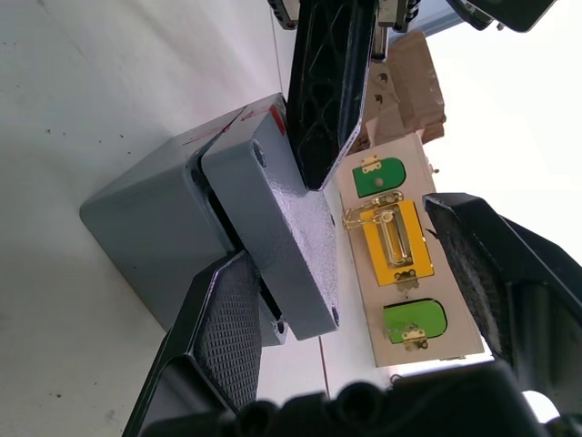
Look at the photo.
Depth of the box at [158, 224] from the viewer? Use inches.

~3.8 inches.

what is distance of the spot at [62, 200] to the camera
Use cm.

~9.2 centimeters.

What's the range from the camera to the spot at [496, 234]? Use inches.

~2.7 inches.

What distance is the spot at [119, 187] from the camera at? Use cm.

~9.8 centimeters.

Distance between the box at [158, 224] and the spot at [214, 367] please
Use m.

~0.045 meters.

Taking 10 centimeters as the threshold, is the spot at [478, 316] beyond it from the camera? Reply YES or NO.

NO.

